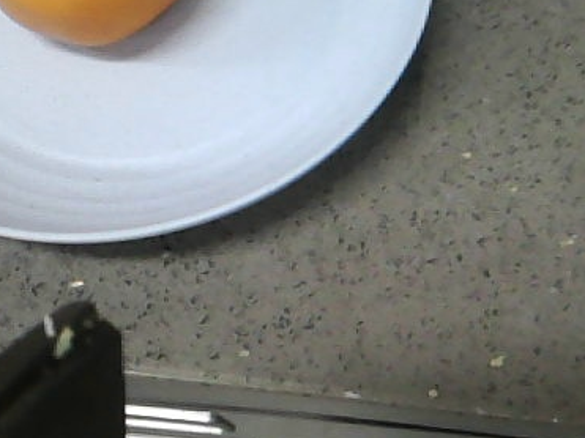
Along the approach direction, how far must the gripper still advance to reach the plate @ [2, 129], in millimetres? 168
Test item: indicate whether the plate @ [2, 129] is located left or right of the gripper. left
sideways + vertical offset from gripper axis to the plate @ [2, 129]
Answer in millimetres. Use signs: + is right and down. -133, 25
